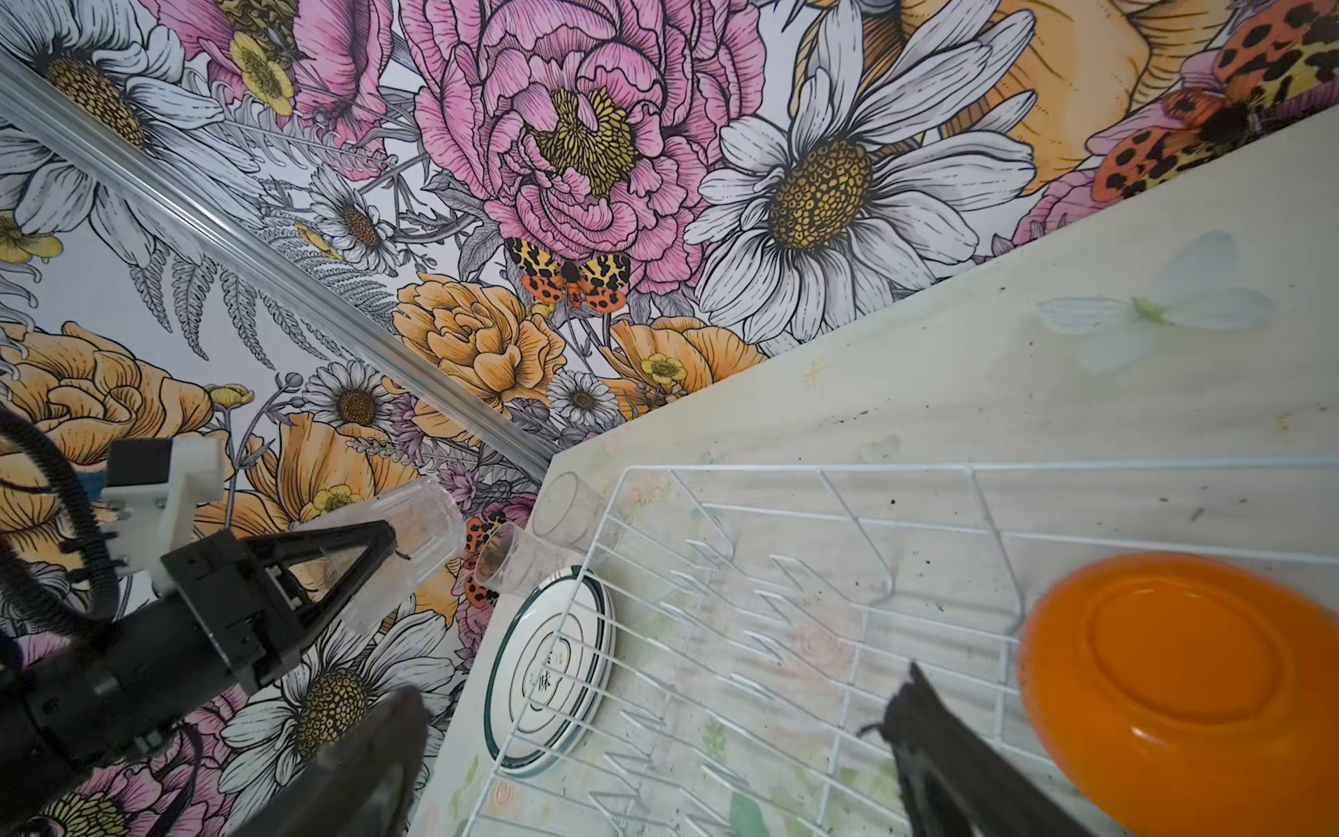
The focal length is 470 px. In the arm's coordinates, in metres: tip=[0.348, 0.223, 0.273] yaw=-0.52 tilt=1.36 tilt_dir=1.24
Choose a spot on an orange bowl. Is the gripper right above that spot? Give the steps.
Orange bowl: at (1178, 660)
Going straight down, the gripper lands: below the image
Error right in the image ≈ 0.099 m
Error up in the image ≈ 0.040 m
Image right, in the arm's axes = (cos(yaw), sin(yaw)) = (cos(-0.52), sin(-0.52)) = (0.868, -0.497)
Image up, in the arm's axes = (-sin(yaw), cos(yaw)) = (0.497, 0.868)
Move = error right × image right + error up × image up = 0.099 × (0.868, -0.497) + 0.040 × (0.497, 0.868) = (0.106, -0.014) m
New position = tip + move = (0.348, 0.223) + (0.106, -0.014) = (0.454, 0.209) m
Length of the move = √(0.106² + (-0.014)²) = 0.107 m
Lined up (within 0.02 m)? 0.107 ≥ 0.02, so no
